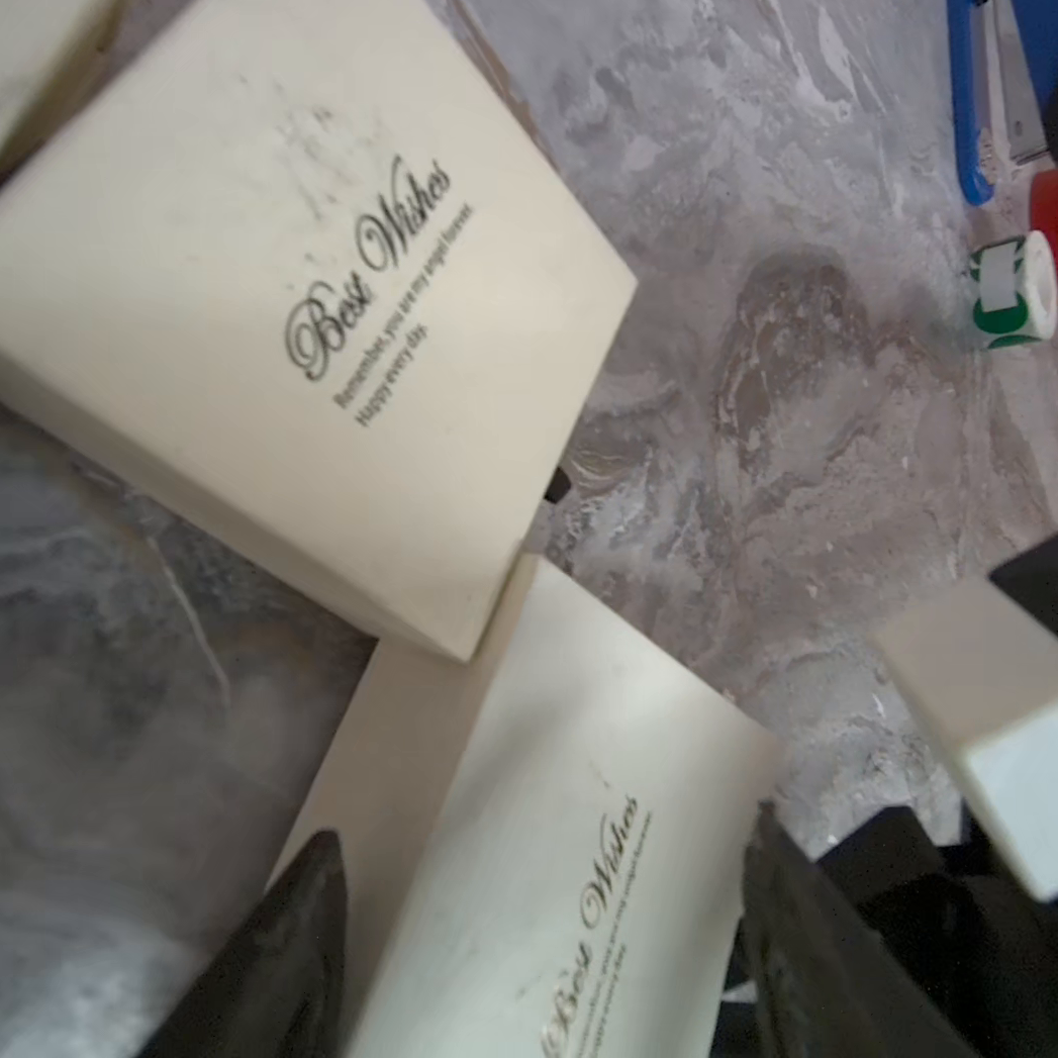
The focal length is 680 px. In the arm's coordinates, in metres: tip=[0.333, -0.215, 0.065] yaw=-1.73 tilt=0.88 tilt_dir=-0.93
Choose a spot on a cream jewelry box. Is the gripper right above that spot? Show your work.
Cream jewelry box: pixel (290, 285)
Going straight down, the gripper lands at: (510, 832)
Offset right in the picture: about -0.032 m
Offset up in the picture: about 0.074 m
Picture right, in the arm's axes = (cos(yaw), sin(yaw)) = (cos(-1.73), sin(-1.73)) = (-0.159, -0.987)
Picture up, in the arm's axes = (-sin(yaw), cos(yaw)) = (0.987, -0.159)
Move = offset right * picture right + offset up * picture up = -0.032 * (-0.159, -0.987) + 0.074 * (0.987, -0.159) = (0.078, 0.020) m
New position = tip + move = (0.333, -0.215) + (0.078, 0.020) = (0.411, -0.195) m
Distance to move = sqrt(0.078^2 + 0.020^2) = 0.081 m
Lined up (within 0.02 m)? 0.081 >= 0.02, so no
